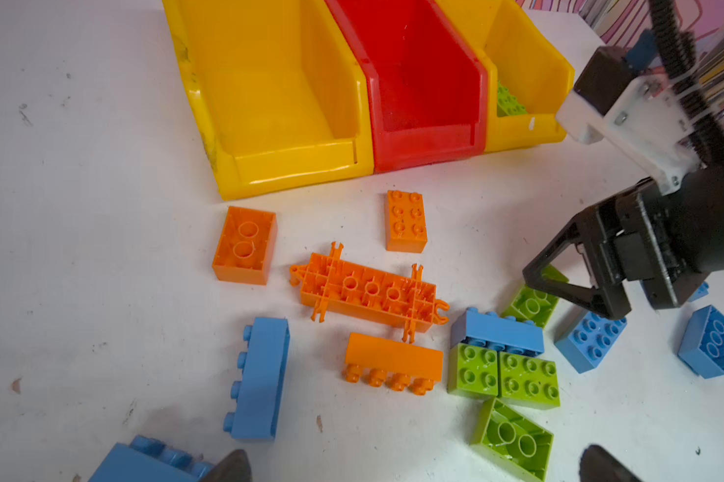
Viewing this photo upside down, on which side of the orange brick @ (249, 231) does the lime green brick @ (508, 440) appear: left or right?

left

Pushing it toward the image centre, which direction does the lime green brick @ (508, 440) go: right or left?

left

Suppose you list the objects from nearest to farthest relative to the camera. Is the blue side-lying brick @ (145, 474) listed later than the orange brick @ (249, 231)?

no

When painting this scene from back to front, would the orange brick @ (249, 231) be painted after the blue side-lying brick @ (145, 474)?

no

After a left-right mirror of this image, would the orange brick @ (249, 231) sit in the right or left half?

right

